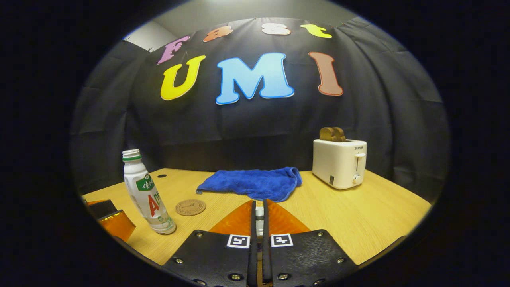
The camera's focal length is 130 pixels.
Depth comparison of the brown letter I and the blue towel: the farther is the brown letter I.
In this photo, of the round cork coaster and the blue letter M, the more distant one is the blue letter M.
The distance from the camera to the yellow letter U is 0.572 m.
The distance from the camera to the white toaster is 0.300 m.
